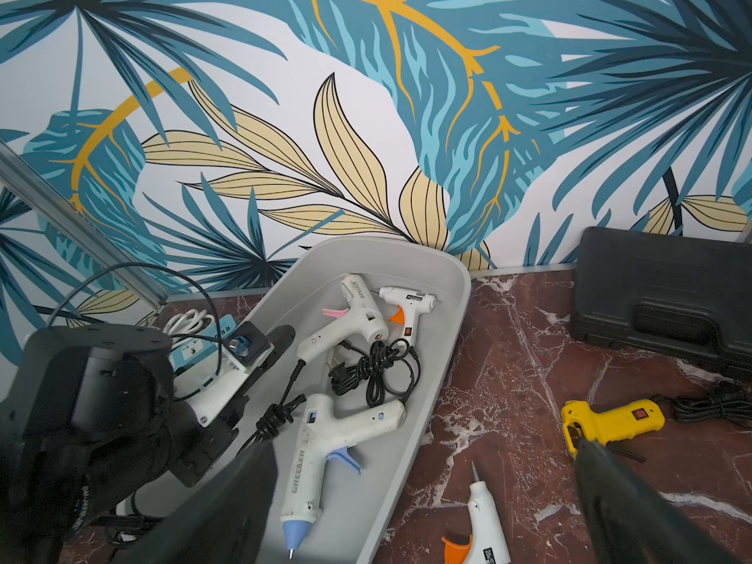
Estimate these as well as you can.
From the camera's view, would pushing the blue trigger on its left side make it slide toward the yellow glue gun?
yes

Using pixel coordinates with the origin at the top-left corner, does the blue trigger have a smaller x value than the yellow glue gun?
yes

